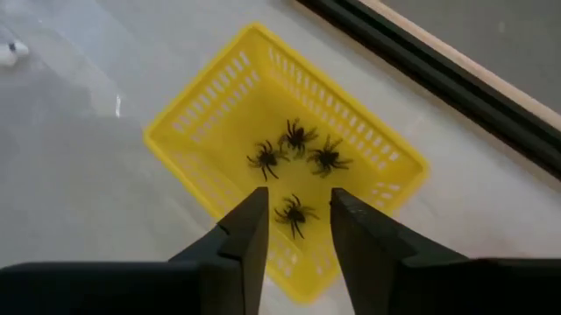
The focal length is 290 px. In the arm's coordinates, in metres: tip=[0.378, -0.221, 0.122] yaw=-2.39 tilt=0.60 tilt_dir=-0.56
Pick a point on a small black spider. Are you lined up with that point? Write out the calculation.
Small black spider: at (296, 211)
Going straight down, the gripper lands at: (319, 213)
Offset right in the image ≈ -0.017 m
Offset up in the image ≈ 0.002 m
Image right, in the arm's axes = (cos(yaw), sin(yaw)) = (cos(-2.39), sin(-2.39)) = (-0.731, -0.683)
Image up, in the arm's axes = (-sin(yaw), cos(yaw)) = (0.683, -0.731)
Move = offset right × image right + offset up × image up = -0.017 × (-0.731, -0.683) + 0.002 × (0.683, -0.731) = (0.014, 0.010) m
Goal = tip + move = (0.378, -0.221) + (0.014, 0.010) = (0.392, -0.211) m
Distance to move = √(0.014² + 0.010²) = 0.017 m
Lined up (within 0.02 m)? 0.017 < 0.02, so yes
